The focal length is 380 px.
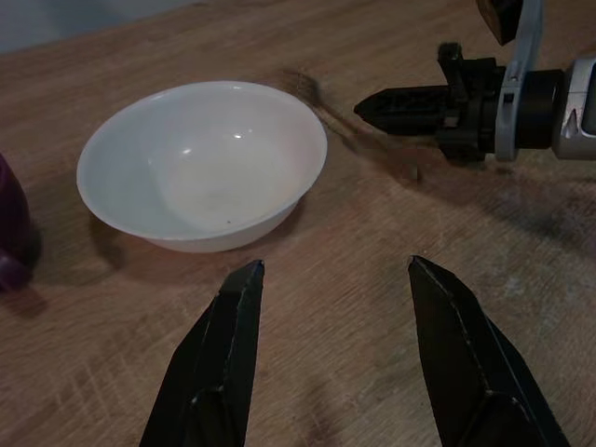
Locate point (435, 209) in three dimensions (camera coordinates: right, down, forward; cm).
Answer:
(9.6, -1.0, 26.6)

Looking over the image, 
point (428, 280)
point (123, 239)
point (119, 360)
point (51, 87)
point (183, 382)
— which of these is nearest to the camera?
point (183, 382)

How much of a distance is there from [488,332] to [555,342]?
0.542 ft

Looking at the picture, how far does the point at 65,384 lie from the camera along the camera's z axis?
7.63 inches

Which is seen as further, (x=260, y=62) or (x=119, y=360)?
(x=260, y=62)

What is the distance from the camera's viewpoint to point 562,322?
0.672 ft

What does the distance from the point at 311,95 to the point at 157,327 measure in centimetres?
26.0

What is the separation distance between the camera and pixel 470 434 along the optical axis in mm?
68

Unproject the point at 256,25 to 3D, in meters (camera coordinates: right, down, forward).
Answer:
(-0.056, -0.255, 0.483)

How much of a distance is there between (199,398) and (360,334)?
0.508 feet

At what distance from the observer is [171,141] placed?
0.300 metres

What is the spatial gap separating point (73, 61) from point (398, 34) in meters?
0.385

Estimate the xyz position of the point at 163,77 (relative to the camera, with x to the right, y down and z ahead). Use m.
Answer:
(-0.147, -0.157, 0.403)

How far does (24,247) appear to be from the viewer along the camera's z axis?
243 mm

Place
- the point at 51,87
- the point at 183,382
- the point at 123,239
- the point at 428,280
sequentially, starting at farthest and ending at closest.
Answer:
the point at 51,87, the point at 123,239, the point at 428,280, the point at 183,382

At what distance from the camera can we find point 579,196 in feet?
0.872

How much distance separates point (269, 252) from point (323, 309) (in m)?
0.053

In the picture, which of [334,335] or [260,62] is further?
[260,62]

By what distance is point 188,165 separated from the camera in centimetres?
29.5

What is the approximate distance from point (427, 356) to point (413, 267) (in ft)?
0.076

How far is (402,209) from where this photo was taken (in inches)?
10.52

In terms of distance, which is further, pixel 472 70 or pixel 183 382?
pixel 472 70

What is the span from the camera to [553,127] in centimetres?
22.2
